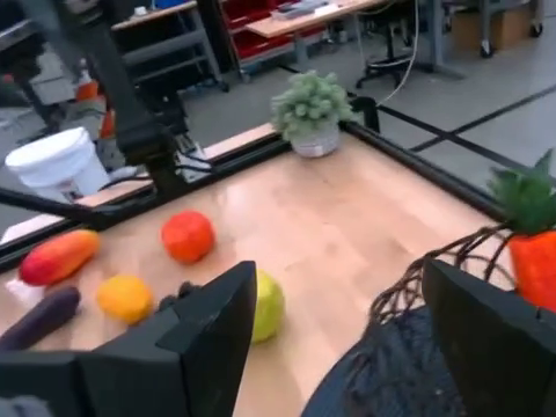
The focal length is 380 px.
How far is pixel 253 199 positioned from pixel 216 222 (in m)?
0.074

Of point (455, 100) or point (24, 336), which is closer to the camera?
point (24, 336)

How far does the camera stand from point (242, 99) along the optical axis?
3.632 meters

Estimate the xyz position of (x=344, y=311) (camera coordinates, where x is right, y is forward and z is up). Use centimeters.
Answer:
(7.2, 39.9, -11.1)

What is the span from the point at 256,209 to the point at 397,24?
10.090 feet

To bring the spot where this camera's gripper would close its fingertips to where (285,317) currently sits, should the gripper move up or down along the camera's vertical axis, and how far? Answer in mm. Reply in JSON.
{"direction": "down", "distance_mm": 102}

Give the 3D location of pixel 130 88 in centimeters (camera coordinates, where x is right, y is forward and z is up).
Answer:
(-24.0, 62.7, 19.6)

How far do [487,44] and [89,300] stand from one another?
11.192ft

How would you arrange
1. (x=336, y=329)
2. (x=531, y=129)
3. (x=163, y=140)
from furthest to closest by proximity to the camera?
(x=531, y=129), (x=163, y=140), (x=336, y=329)

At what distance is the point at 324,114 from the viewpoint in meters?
0.622

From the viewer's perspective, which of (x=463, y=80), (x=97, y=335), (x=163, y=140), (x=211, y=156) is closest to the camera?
(x=97, y=335)

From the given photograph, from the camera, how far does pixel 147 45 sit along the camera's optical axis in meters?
3.755

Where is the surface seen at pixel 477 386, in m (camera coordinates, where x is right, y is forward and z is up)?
(0.042, 0.076, -0.038)

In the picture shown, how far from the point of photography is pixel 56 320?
0.504 meters

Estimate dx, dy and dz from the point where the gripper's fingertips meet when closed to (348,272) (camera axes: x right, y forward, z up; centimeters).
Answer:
(6.6, 33.4, -5.8)

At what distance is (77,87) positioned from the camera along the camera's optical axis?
235.6 cm

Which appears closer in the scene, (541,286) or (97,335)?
(541,286)

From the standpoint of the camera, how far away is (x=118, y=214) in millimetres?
695

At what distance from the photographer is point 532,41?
296.2 cm

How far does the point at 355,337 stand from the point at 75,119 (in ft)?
8.624

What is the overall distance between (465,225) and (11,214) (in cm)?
316.1

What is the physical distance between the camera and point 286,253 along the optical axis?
50.4cm

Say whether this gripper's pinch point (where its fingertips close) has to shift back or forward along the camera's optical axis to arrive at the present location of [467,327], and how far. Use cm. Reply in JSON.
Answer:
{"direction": "back", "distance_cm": 2.9}

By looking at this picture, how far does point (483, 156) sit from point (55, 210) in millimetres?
1925

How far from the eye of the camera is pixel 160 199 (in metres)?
0.705

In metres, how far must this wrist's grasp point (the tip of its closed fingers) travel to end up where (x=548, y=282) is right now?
0.237

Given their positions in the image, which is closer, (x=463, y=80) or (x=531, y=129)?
(x=531, y=129)
